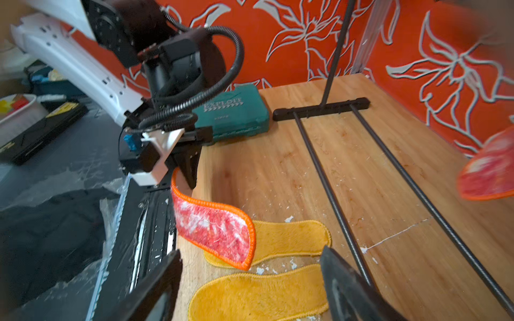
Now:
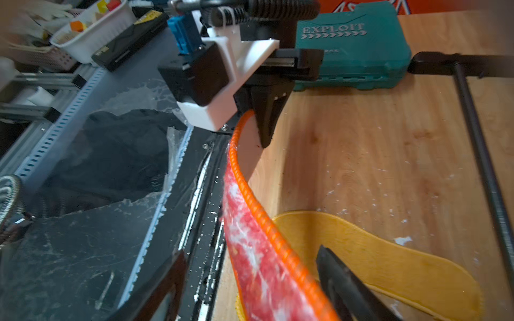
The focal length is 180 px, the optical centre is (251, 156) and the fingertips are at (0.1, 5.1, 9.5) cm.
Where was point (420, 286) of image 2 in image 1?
[300, 241]
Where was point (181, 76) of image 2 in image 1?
[135, 161]
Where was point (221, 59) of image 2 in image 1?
[154, 147]
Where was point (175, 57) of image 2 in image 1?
[129, 152]
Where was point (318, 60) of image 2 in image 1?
[209, 132]
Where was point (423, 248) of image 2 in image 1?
[299, 219]
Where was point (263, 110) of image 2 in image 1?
[184, 165]
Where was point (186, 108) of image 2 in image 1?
[138, 176]
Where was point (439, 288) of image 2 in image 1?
[309, 238]
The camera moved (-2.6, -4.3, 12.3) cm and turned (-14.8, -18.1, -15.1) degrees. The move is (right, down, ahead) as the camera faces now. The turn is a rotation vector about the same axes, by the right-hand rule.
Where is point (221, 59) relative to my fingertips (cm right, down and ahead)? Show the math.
Match in image 1: (154, 147)
Lens distortion: small, but non-square pixels can throw off triangulation
Depth by eye ≈ 10.9 cm
Right of the camera ≈ -1.8 cm
Down from the camera ≈ -5.5 cm
From the fingertips = (right, down, depth) − fingertips = (-1.8, -5.5, 10.9) − (0.1, 5.1, 9.5) = (-1.9, -10.6, 1.4) cm
Would closing now pinch that exact spot? no
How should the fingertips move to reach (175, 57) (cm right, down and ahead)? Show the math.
Match in image 1: (129, 152)
Lens distortion: small, but non-square pixels can throw off triangulation
Depth by eye ≈ 10.3 cm
Right of the camera ≈ -4.4 cm
Down from the camera ≈ -5.3 cm
From the fingertips = (right, down, depth) − fingertips = (-4.4, -5.3, 10.3) − (0.1, 5.1, 9.5) = (-4.5, -10.4, 0.8) cm
Would closing now pinch that exact spot? no
